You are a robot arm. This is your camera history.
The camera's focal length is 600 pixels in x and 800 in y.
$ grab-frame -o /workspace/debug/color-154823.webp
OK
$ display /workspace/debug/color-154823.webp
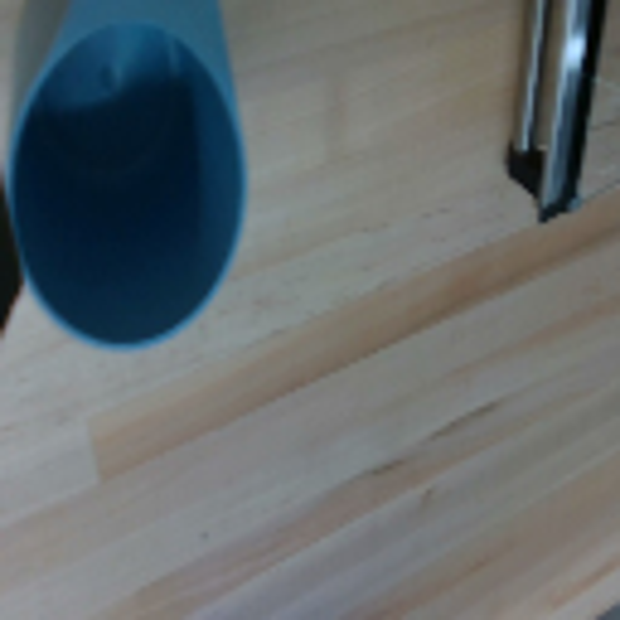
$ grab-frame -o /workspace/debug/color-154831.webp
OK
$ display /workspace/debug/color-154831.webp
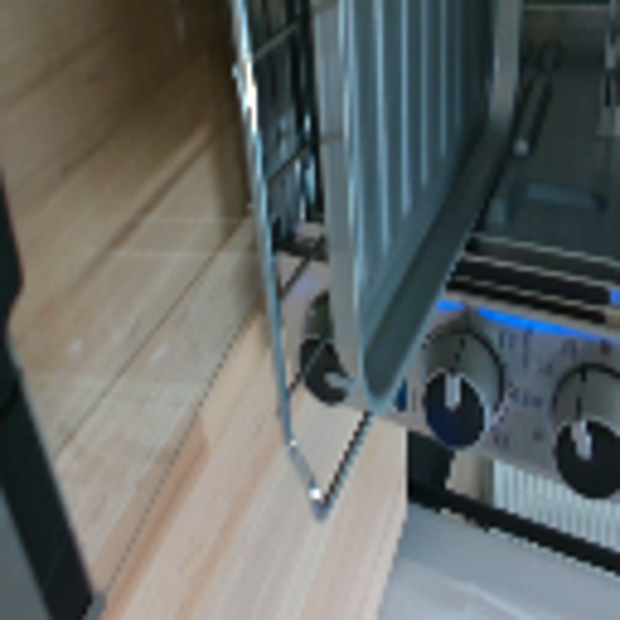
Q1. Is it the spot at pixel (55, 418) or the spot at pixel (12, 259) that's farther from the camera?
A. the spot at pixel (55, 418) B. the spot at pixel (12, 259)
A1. A

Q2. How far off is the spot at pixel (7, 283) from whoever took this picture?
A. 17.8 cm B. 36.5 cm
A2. A

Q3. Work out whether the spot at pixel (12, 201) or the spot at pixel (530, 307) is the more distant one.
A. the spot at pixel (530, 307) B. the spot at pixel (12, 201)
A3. A

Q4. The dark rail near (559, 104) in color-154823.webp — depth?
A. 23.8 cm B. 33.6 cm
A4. B

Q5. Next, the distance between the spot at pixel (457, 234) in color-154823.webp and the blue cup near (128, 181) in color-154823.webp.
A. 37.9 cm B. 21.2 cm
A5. B

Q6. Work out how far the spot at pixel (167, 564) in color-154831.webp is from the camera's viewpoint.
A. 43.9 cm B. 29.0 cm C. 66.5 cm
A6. B

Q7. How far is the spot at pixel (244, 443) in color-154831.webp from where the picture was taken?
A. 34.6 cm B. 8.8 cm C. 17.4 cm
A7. A

